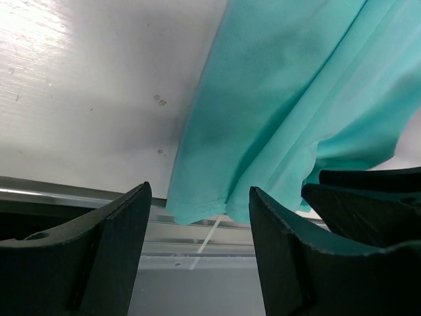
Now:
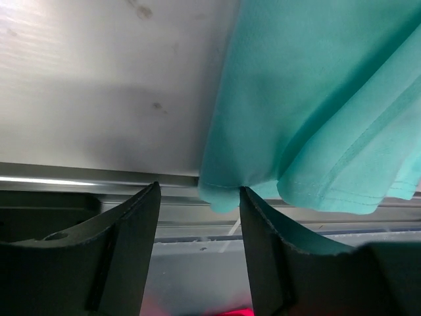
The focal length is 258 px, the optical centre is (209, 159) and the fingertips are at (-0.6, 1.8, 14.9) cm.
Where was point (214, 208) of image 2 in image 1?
[182, 223]
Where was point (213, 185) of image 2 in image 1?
[180, 204]
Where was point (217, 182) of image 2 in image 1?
[183, 201]
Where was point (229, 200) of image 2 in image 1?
[191, 217]
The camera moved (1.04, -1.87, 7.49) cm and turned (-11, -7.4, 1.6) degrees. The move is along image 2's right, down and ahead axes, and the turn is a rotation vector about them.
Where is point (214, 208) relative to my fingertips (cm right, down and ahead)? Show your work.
In image 1: (182, 223)
Lens distortion: small
Corrected for the turn = (182, 223) rotated by (11, 7.4, -1.6) degrees = (217, 172)
Disparity in y = 172 - 208 = -36 px
Pixels from centre = 172 - 159 = 13 px
Depth = (focal length * move down - pixels from centre * move ahead) / disparity = (258 * (-1.87) - 13 * 7.49) / (-36) = (-482.46 - 97.37) / (-36) = -579.83 / (-36) = 16.1 cm
Right of the camera = (x - centre x) * depth / focal length = (214 - 209) * 16.1 / 258 = 0.3 cm
Down from the camera = (y - centre y) * depth / focal length = (208 - 159) * 16.1 / 258 = 3.1 cm
Offset = (right, down, depth) - fingertips = (0.3, 3.1, 16.1) - (-0.6, 1.8, 14.9) = (0.9, 1.3, 1.2) cm
Between the fingers? maybe
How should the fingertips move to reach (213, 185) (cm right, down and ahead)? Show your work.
In image 1: (180, 204)
Lens distortion: small
Corrected for the turn = (180, 204) rotated by (11, 7.4, -1.6) degrees = (214, 154)
Disparity in y = 154 - 185 = -31 px
Pixels from centre = 154 - 159 = -5 px
Depth = (focal length * move down - pixels from centre * move ahead) / disparity = (258 * (-1.87) - (-5) * 7.49) / (-31) = (-482.46 - (-37.45)) / (-31) = -445.01 / (-31) = 14.4 cm
Right of the camera = (x - centre x) * depth / focal length = (213 - 209) * 14.4 / 258 = 0.2 cm
Down from the camera = (y - centre y) * depth / focal length = (185 - 159) * 14.4 / 258 = 1.5 cm
Offset = (right, down, depth) - fingertips = (0.2, 1.5, 14.4) - (-0.6, 1.8, 14.9) = (0.8, -0.3, -0.5) cm
Between the fingers? yes
